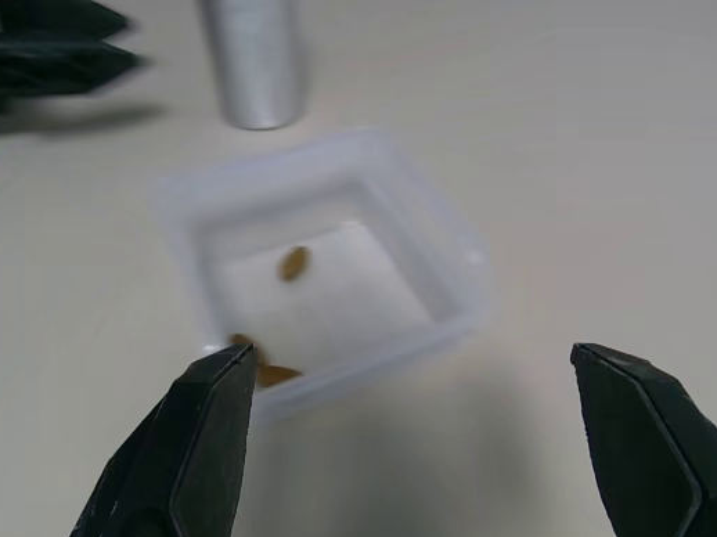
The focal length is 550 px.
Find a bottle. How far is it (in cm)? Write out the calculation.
Pixel: (251, 33)
Edge pixels: (215, 69), (299, 52)
Size in pixels = √((299 − 215)² + (69 − 52)²) = 86 px
True size ≈ 5.1 cm
Depth = focal length × true size / size in pixels = 550 × 5.1 / 86 = 32.6 cm
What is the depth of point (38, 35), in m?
0.304
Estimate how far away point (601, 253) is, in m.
0.268
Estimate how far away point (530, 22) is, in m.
0.463
